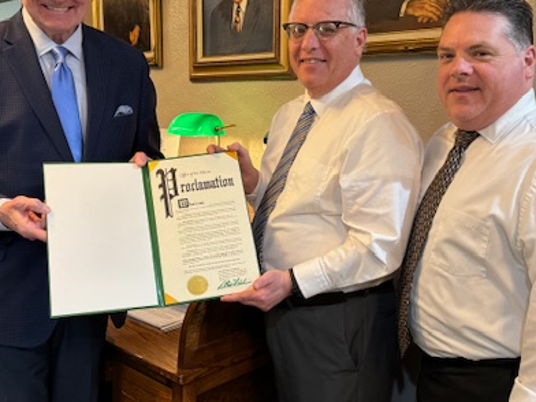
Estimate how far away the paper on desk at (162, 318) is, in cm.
190.2
